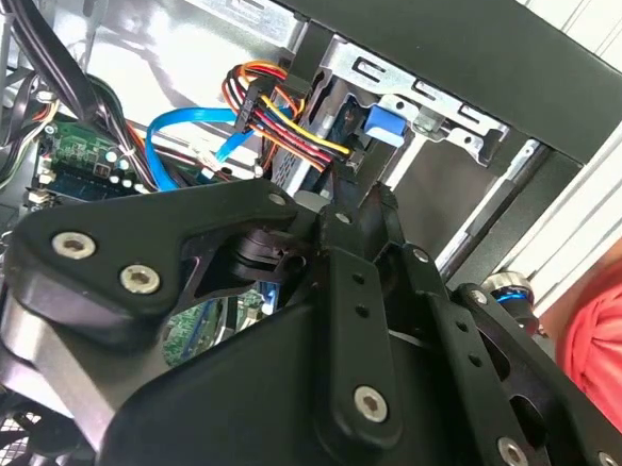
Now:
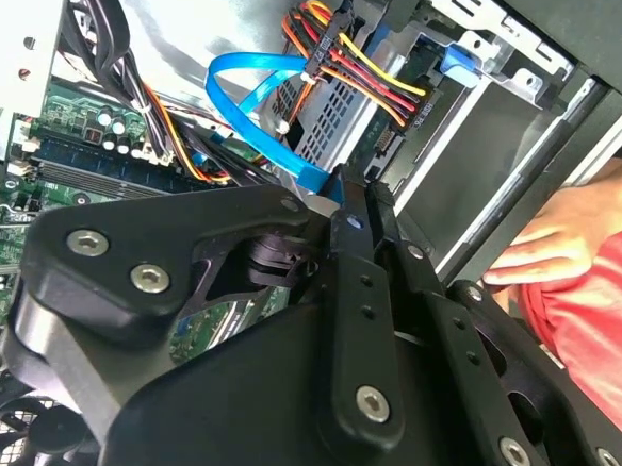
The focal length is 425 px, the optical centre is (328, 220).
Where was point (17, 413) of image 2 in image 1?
[27, 413]
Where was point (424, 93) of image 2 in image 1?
[348, 151]
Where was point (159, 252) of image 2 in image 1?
on the gripper
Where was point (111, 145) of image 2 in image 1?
[116, 179]
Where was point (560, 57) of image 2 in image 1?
[490, 120]
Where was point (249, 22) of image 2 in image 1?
hidden
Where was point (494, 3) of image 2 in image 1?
[400, 70]
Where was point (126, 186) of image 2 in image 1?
hidden
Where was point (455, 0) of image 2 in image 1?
[356, 68]
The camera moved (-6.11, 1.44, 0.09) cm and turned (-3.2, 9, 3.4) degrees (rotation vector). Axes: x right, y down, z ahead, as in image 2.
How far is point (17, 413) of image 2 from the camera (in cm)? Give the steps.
Match in image 1: (27, 413)
Lens distortion: small
With the camera's turn undone = (27, 413) rotated by (3.2, -9, -3.4) degrees = (-63, 430)
Parallax in x = -63 - 17 = -80 px
Pixels from centre = -63 - 328 = -391 px
Depth = (focal length × move right - pixels from centre × move ahead) / parallax = (425 × (-6.11) - (-391) × 0.09) / (-80) = (-2596.75 - (-35.19)) / (-80) = -2561.56 / (-80) = 32.0 cm
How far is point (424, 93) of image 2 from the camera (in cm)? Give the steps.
Match in image 1: (348, 151)
Lens distortion: small
With the camera's turn undone = (348, 151) rotated by (3.2, -9, -3.4) degrees = (276, 127)
Parallax in x = 276 - 424 = -148 px
Pixels from centre = 276 - 328 = -52 px
Depth = (focal length × move right - pixels from centre × move ahead) / parallax = (425 × (-6.11) - (-52) × 0.09) / (-148) = (-2596.75 - (-4.68)) / (-148) = -2592.07 / (-148) = 17.5 cm
